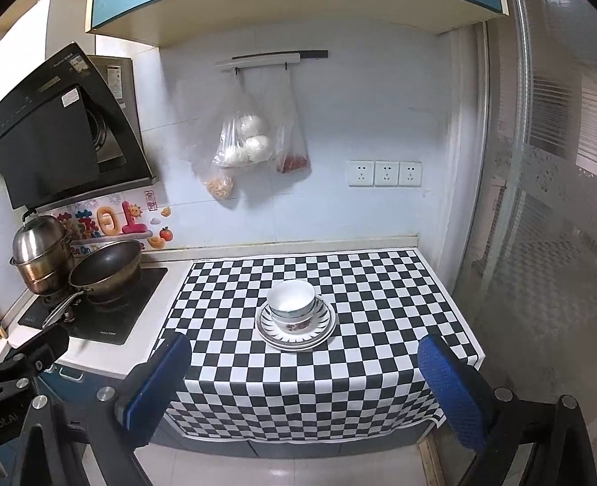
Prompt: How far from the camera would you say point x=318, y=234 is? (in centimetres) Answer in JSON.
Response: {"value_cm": 103.0}

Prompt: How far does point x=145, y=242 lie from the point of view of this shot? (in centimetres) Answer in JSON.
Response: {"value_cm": 104.0}

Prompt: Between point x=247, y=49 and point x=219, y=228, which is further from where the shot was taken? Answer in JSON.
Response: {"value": "point x=219, y=228"}

